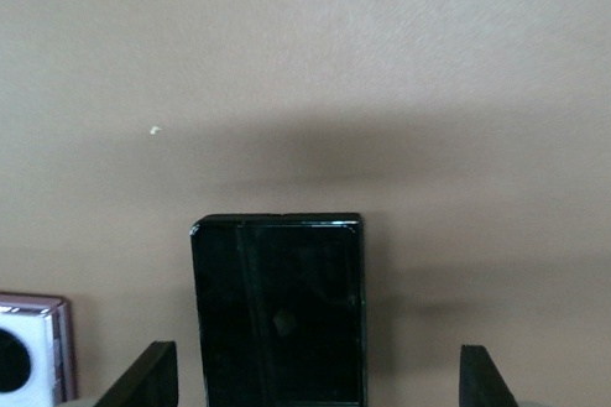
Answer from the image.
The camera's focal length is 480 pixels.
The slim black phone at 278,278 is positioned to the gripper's left.
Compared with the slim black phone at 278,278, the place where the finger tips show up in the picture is lower.
